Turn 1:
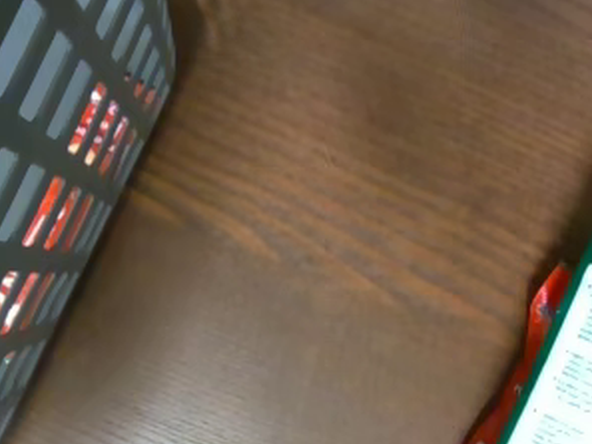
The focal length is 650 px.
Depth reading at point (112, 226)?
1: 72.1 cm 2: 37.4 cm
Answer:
2: 37.4 cm
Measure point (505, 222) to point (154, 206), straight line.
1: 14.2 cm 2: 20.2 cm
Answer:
2: 20.2 cm
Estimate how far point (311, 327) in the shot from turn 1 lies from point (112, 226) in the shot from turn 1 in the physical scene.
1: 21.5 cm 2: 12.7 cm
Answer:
2: 12.7 cm
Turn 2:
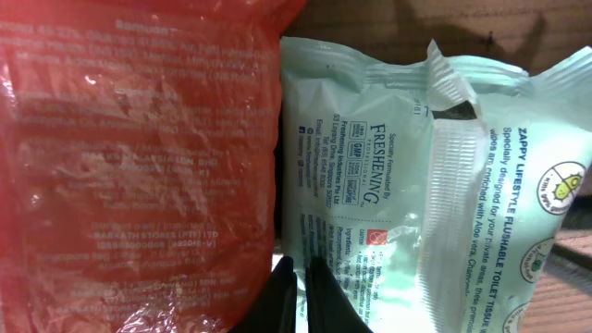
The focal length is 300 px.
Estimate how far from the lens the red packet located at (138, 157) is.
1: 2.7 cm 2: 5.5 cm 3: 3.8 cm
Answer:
2: 5.5 cm
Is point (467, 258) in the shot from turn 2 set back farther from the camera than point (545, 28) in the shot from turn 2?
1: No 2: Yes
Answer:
1: No
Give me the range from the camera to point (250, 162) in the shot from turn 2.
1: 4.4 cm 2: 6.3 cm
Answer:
2: 6.3 cm
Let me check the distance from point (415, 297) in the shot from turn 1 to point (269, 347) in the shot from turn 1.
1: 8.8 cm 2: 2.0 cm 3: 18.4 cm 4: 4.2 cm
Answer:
1: 8.8 cm
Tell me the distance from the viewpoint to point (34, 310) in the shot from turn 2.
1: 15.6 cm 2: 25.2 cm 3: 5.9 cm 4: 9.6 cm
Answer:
3: 5.9 cm
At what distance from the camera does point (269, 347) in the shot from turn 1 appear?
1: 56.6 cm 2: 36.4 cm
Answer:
2: 36.4 cm
